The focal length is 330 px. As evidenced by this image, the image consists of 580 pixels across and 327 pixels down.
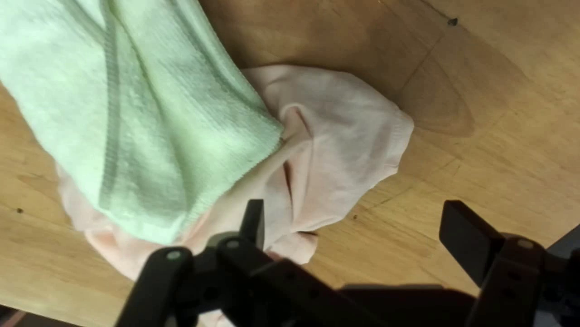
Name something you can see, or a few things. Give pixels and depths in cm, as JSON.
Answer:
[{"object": "pink shirt", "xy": [331, 145], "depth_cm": 22.4}]

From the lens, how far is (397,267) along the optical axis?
13.25 inches

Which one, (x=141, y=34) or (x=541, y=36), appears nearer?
(x=141, y=34)

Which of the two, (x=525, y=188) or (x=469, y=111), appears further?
(x=525, y=188)

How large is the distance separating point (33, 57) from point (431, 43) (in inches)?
9.53

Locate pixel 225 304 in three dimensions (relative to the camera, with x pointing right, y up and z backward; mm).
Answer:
(-23, -48, -115)

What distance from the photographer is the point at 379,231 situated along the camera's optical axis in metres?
0.312

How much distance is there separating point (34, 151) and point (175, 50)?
0.167 m

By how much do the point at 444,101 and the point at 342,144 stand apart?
88 mm

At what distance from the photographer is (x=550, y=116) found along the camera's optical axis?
25.3 centimetres

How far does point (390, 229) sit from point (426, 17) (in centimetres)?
18.2

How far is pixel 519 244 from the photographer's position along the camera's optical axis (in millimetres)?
115

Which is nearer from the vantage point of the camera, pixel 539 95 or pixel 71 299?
pixel 539 95

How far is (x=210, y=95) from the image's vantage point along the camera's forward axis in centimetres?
19.1

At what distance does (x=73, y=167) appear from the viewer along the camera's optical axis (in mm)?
185

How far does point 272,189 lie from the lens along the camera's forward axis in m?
0.225

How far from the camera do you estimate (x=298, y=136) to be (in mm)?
218

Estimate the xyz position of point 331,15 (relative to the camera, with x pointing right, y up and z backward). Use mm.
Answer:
(26, 97, -216)
